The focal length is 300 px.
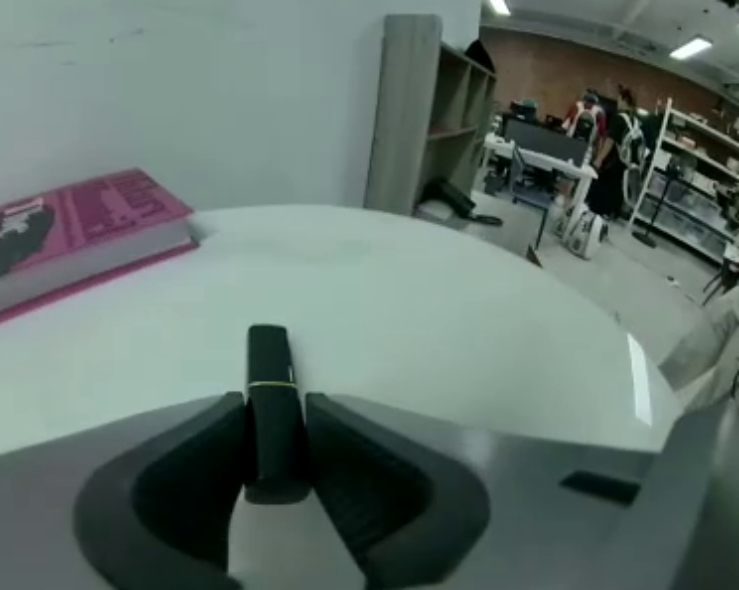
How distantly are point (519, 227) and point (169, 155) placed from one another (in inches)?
51.77

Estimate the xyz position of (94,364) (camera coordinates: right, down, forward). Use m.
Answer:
(-0.134, 0.042, 0.109)

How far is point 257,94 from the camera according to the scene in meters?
0.357

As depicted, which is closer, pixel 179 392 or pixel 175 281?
pixel 179 392

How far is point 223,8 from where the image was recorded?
9.55 inches

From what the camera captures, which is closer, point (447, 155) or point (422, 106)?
point (422, 106)

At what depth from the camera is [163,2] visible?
18.0 cm

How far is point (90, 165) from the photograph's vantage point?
20.6cm

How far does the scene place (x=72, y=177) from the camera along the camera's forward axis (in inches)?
7.63

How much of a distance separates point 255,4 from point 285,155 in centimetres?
24.7

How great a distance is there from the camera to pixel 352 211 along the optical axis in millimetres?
295

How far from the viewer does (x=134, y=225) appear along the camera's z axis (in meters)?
0.155

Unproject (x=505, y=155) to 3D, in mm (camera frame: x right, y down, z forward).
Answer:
(1489, -1378, 2992)

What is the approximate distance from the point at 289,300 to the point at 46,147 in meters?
0.297

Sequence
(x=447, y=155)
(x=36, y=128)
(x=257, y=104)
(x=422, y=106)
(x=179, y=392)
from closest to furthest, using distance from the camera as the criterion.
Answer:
(x=179, y=392) < (x=36, y=128) < (x=257, y=104) < (x=422, y=106) < (x=447, y=155)

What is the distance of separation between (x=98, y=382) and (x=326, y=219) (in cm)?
22.5

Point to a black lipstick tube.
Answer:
(269, 372)

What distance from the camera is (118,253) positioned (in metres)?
0.149
